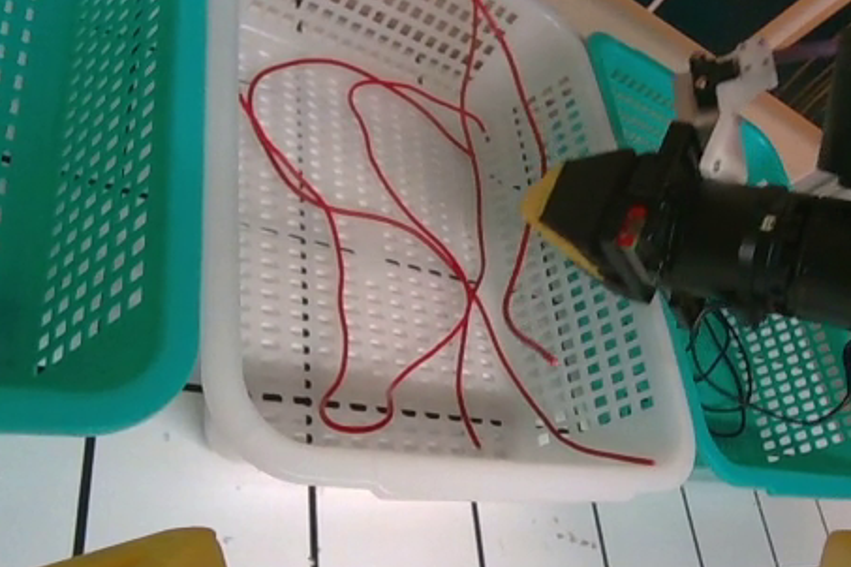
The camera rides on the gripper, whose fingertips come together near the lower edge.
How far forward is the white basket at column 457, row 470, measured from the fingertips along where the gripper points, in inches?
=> The along-axis distance from the fingertips to the white basket at column 457, row 470 works out to 6.3 inches.
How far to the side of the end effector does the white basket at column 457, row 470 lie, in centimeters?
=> Lining my fingers up with the white basket at column 457, row 470 takes a sideways move of 2.3 centimeters left.
